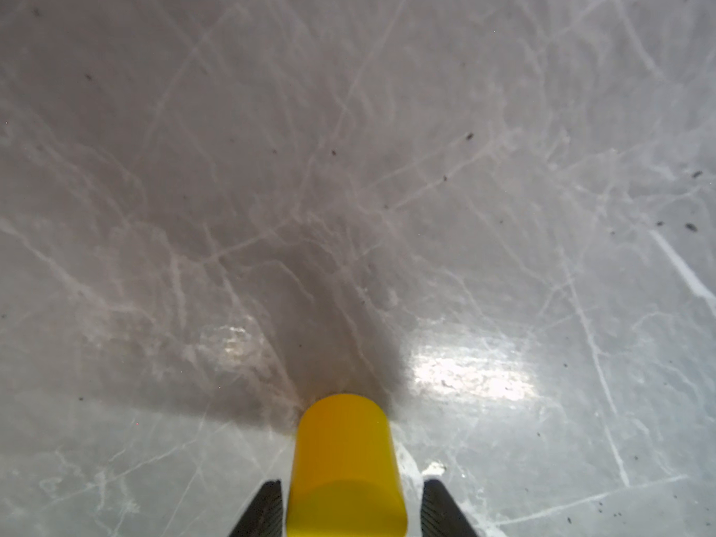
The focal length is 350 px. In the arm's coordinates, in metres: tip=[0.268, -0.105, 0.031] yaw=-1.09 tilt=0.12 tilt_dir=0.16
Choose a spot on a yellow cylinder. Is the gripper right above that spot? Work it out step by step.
Yellow cylinder: pixel (341, 465)
Going straight down, the gripper lands at: (349, 504)
Offset right in the image ~ -0.002 m
Offset up in the image ~ 0.017 m
Image right, in the arm's axes = (cos(yaw), sin(yaw)) = (cos(-1.09), sin(-1.09)) = (0.462, -0.887)
Image up, in the arm's axes = (-sin(yaw), cos(yaw)) = (0.887, 0.462)
Move = offset right * image right + offset up * image up = -0.002 * (0.462, -0.887) + 0.017 * (0.887, 0.462) = (0.014, 0.010) m
Target = tip + move = (0.268, -0.105) + (0.014, 0.010) = (0.282, -0.095) m
Distance to move = sqrt(0.014**2 + 0.010**2) = 0.017 m
Lined up (within 0.02 m)? 0.017 < 0.02, so yes
